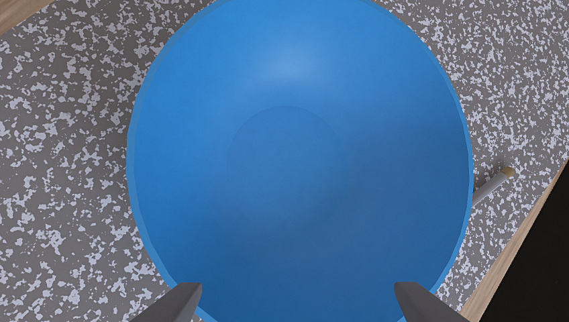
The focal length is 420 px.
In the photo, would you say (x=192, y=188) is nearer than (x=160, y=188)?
No

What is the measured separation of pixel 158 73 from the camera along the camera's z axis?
6.95 inches

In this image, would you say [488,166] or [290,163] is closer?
[290,163]

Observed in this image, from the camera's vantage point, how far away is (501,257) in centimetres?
29.1

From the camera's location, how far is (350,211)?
0.249 metres

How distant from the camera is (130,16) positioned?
0.733 ft

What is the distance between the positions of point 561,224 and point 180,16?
763mm

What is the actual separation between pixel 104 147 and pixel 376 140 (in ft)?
0.502

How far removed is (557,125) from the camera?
0.322 metres

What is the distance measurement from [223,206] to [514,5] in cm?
27.0

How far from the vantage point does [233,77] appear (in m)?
0.223

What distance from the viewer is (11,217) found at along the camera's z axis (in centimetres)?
19.6

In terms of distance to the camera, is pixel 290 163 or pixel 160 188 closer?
pixel 160 188

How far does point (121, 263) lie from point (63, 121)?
0.077m

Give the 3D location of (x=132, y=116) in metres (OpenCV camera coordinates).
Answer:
(-0.062, -0.018, 0.169)

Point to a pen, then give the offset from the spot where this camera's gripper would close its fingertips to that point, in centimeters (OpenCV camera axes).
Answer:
(492,185), offset (13.8, -2.3, 15.6)

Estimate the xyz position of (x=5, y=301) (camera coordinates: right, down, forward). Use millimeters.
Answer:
(-128, 65, 192)

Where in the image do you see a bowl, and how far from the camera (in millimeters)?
[298,162], 243 millimeters

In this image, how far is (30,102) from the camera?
0.203 metres
